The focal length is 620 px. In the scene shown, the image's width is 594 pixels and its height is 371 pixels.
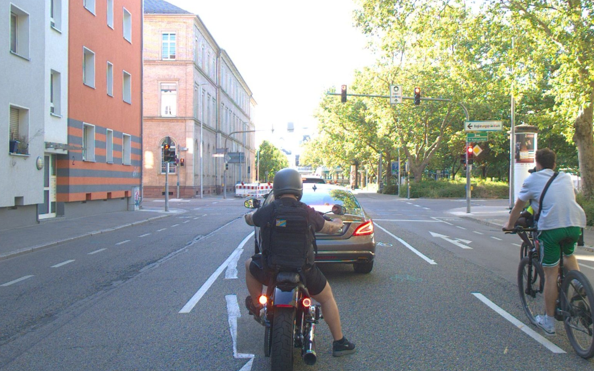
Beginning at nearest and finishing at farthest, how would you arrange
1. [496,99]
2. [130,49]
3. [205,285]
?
1. [205,285]
2. [130,49]
3. [496,99]

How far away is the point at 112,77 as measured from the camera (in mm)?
26978

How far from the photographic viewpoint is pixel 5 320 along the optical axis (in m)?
7.19

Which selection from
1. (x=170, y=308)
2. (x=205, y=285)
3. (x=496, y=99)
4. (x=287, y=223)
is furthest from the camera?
(x=496, y=99)

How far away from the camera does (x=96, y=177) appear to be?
24.9m

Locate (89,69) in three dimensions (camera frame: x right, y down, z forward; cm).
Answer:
(-817, -439, 2468)

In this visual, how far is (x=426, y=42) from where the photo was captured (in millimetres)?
23641

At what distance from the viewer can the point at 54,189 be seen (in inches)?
861

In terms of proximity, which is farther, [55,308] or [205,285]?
[205,285]

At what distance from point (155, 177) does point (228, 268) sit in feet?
128

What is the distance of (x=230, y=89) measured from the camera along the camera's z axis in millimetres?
69856

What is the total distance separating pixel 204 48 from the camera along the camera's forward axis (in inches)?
2116

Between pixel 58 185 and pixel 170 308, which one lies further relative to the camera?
pixel 58 185

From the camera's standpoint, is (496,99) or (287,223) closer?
(287,223)

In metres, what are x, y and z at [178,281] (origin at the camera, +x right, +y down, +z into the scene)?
(-1.81, 1.41, 9.56)

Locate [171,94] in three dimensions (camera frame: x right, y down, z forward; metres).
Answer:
(-9.79, -6.79, 48.72)

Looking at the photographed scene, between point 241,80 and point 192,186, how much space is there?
32.1 metres

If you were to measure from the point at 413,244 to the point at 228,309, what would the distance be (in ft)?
27.7

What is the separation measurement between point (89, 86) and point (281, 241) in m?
21.8

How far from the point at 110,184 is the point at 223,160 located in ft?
122

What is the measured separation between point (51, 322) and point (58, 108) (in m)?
15.9

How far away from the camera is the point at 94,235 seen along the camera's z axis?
58.6 feet

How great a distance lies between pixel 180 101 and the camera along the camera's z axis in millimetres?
48443
